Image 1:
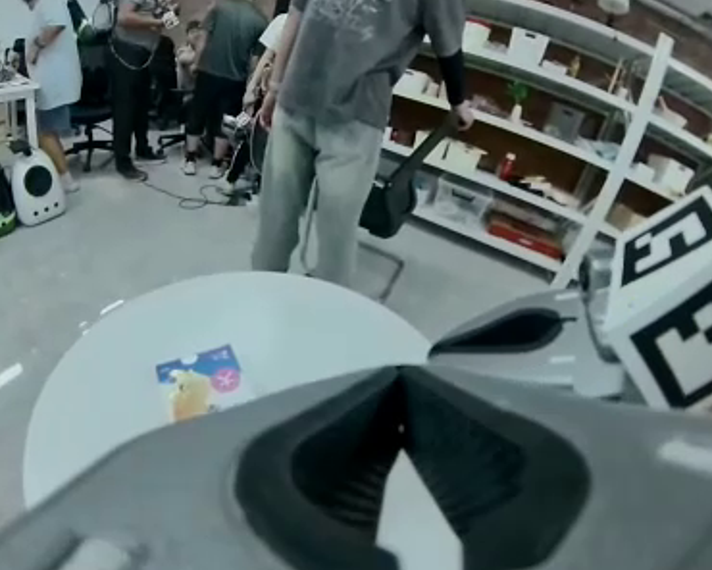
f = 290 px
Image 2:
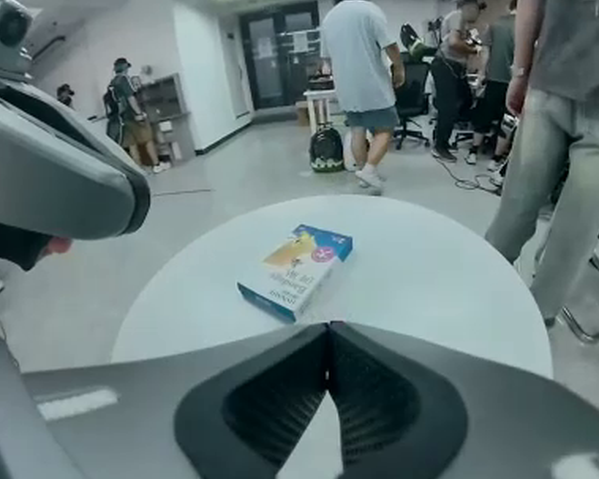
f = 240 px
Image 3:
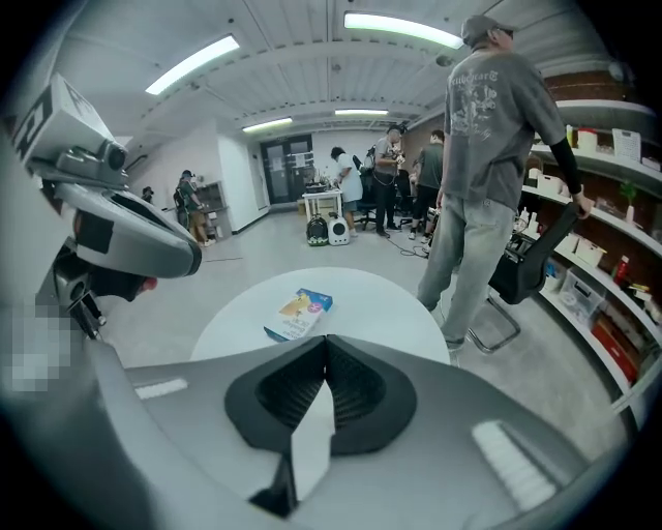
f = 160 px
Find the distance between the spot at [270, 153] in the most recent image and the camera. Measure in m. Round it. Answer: 4.5 m
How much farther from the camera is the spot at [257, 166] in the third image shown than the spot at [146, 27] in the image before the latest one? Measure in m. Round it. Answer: 1.8 m
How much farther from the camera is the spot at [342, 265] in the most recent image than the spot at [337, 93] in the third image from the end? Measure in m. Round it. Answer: 1.2 m
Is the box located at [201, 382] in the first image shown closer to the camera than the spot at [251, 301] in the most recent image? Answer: yes
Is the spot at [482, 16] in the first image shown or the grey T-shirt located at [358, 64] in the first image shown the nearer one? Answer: the grey T-shirt located at [358, 64] in the first image shown
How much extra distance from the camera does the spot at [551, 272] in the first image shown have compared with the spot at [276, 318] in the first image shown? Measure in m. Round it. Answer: 1.8 m
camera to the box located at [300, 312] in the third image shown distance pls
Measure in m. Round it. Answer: 0.3 m
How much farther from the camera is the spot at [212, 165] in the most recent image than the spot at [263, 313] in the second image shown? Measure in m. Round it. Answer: 2.5 m
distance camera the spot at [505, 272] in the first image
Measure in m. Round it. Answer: 2.1 m
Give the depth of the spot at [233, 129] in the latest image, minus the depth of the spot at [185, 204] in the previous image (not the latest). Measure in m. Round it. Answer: 0.8 m
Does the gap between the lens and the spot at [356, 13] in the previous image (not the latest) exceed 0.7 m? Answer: yes
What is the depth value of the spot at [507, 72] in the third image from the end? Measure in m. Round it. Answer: 1.7 m
